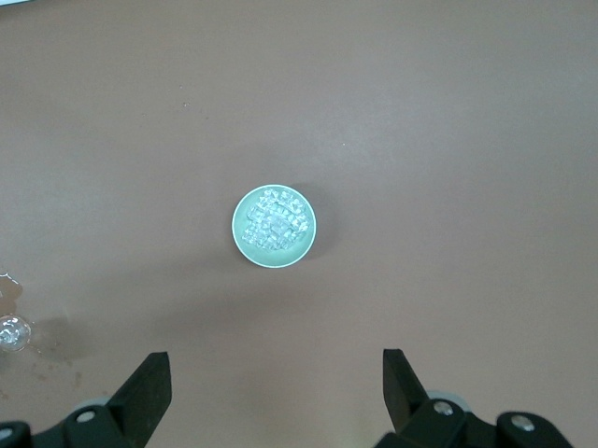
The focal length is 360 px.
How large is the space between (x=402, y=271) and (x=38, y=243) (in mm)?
644

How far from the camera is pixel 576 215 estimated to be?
0.623 metres

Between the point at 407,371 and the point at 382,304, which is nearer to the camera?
the point at 407,371

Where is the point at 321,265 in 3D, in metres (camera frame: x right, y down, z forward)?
(0.036, 0.070, 0.635)

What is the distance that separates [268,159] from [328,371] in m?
0.395

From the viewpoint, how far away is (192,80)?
60.1 cm

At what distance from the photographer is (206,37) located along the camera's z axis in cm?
59.3

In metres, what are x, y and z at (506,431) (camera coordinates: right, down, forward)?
(0.053, 0.053, 0.093)

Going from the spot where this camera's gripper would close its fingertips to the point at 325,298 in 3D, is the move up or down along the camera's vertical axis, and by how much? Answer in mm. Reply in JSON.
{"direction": "down", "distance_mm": 69}

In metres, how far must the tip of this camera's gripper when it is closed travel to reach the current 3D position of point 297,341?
0.509

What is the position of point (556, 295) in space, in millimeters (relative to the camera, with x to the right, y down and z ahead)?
(456, 125, 639)

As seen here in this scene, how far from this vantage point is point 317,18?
0.589 metres

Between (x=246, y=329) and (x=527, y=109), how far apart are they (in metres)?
0.615

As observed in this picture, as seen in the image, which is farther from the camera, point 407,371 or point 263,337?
point 263,337

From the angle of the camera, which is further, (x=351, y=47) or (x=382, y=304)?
(x=382, y=304)

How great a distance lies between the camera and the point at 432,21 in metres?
0.588

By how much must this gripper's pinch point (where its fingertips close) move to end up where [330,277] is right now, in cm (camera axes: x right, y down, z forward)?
(6.2, 3.2, 47.3)

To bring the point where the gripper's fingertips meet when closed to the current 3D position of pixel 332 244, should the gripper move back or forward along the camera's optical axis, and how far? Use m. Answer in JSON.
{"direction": "forward", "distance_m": 0.467}

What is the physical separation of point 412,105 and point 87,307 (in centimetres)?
67.1

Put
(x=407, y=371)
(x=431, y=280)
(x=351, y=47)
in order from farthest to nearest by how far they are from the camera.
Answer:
(x=431, y=280), (x=351, y=47), (x=407, y=371)

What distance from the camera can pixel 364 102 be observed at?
604mm

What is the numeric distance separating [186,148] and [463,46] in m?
0.494

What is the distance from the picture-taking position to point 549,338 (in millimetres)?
649

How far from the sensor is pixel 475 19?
587 mm

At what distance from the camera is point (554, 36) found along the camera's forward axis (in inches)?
23.21

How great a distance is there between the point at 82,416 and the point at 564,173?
2.431 feet

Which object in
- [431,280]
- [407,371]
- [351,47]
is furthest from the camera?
[431,280]
